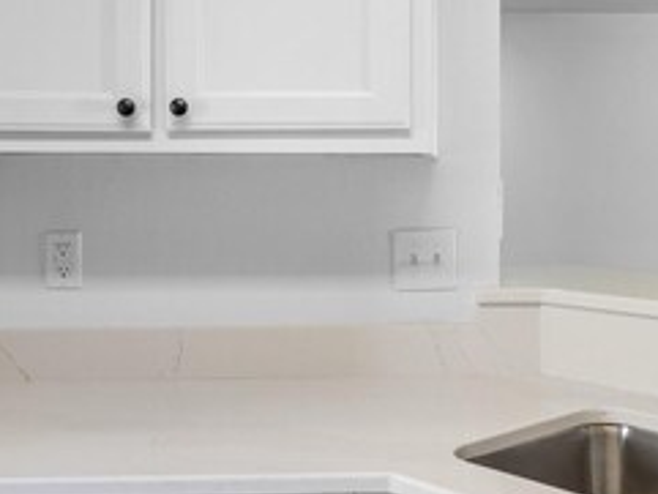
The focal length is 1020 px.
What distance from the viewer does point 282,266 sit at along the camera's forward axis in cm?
200

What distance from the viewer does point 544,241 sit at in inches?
271

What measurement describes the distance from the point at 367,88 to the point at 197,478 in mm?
676

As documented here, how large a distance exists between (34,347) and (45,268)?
5.9 inches

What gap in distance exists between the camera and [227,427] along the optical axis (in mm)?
1577

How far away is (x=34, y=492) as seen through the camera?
1328 mm

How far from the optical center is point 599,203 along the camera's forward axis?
6813 millimetres

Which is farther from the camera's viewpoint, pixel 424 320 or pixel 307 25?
pixel 424 320

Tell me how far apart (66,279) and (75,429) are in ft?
1.60

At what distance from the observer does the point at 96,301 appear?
6.65 feet

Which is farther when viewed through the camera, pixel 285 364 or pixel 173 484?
pixel 285 364

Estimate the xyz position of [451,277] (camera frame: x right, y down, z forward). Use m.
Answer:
(0.24, 0.06, 1.98)

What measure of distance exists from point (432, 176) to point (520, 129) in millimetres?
5025

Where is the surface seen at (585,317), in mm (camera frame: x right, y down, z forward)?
(475, 132, 1838)

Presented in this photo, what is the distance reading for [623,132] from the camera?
22.3 ft

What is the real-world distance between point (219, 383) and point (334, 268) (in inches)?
11.8

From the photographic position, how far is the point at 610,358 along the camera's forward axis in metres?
1.79

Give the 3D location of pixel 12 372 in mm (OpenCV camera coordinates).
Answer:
(-579, 234, 2034)

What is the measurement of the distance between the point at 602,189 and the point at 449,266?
513 cm

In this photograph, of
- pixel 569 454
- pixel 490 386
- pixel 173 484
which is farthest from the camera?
pixel 490 386

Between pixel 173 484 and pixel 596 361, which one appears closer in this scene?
pixel 173 484

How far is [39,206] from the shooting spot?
6.65 ft

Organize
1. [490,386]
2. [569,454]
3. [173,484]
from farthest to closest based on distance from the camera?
[490,386]
[569,454]
[173,484]
